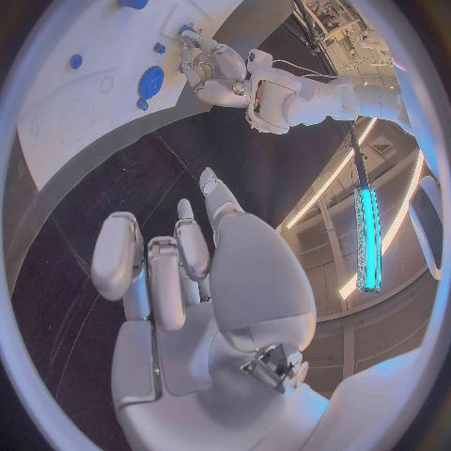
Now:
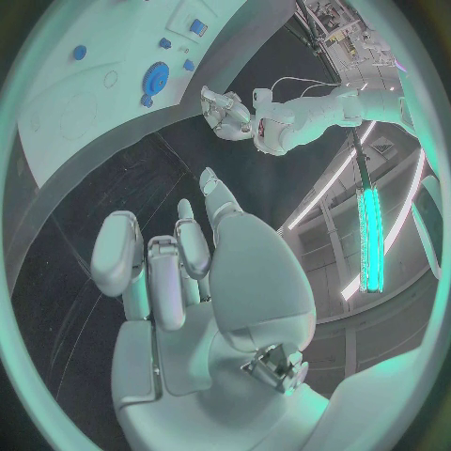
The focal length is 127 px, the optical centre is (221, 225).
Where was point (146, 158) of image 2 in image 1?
[144, 157]
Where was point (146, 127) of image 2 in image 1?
[143, 128]
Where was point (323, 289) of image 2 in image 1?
[322, 288]
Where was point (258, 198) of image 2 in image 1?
[256, 197]
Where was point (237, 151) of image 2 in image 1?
[235, 150]
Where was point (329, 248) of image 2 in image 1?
[327, 247]
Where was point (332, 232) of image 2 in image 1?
[330, 231]
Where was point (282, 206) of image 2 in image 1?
[280, 205]
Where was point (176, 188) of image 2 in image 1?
[175, 186]
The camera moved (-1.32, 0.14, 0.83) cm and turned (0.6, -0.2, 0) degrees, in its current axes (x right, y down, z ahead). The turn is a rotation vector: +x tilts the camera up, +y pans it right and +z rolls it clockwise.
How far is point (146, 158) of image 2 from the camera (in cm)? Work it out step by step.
Match in image 1: (144, 157)
Lens distortion: too large to triangulate
Estimated depth ≈ 80.4 cm
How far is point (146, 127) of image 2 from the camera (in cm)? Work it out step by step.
Match in image 1: (143, 128)
Lens distortion: too large to triangulate
Estimated depth ≈ 29.1 cm
